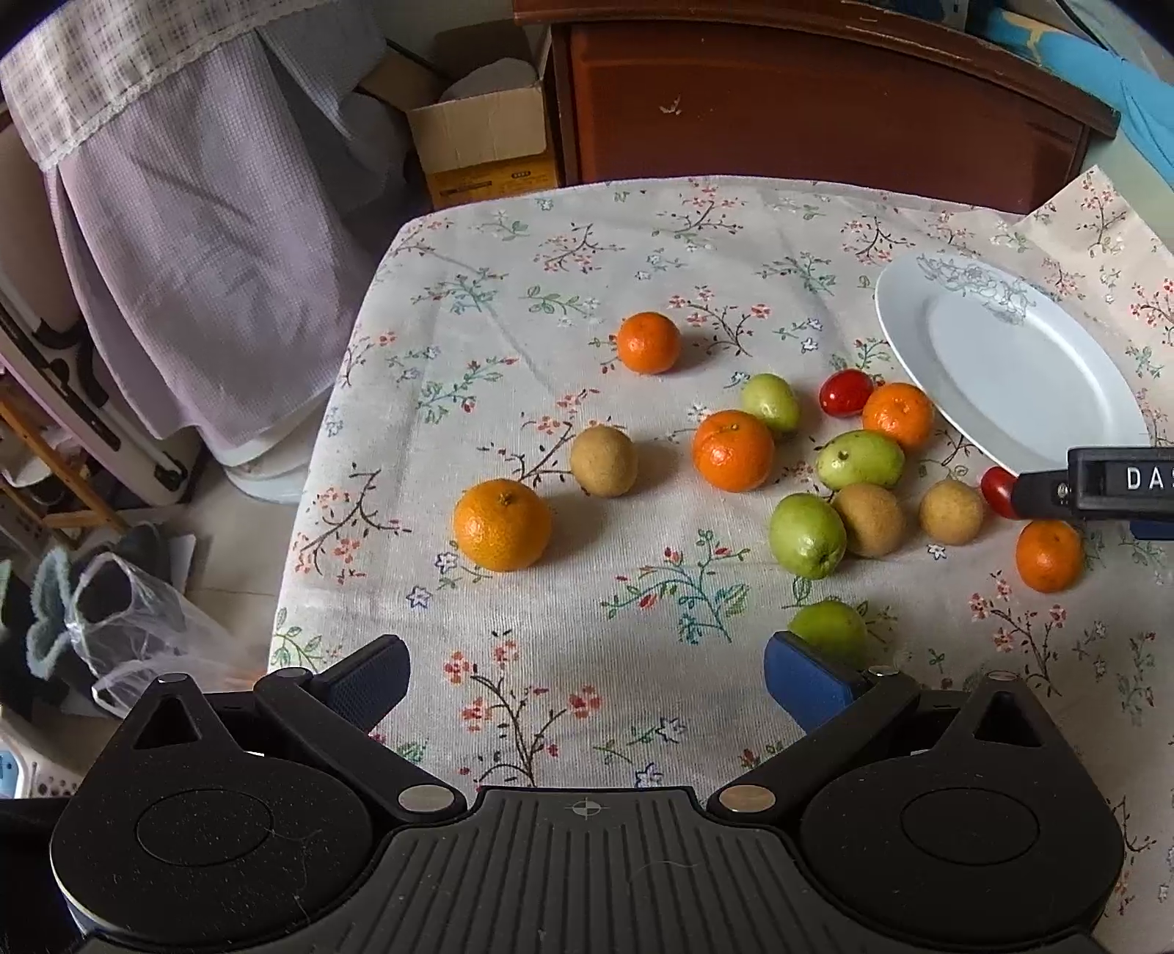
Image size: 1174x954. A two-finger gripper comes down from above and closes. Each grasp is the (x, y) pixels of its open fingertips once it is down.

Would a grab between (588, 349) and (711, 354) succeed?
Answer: Yes

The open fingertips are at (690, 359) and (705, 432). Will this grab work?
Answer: No

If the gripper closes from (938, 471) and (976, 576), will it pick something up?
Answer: Yes

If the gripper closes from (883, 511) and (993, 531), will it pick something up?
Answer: No

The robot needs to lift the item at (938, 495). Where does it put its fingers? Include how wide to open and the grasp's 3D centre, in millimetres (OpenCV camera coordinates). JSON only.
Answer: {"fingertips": [[925, 484], [962, 563]], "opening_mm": 39, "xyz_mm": [148, 6, 194]}

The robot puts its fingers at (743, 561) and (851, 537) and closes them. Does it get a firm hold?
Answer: No

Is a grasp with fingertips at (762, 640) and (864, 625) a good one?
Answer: No

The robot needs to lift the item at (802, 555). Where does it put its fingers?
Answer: [[721, 506], [865, 609]]

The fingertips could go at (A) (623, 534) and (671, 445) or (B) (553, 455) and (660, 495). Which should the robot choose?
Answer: B

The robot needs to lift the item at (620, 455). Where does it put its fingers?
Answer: [[547, 478], [665, 470]]

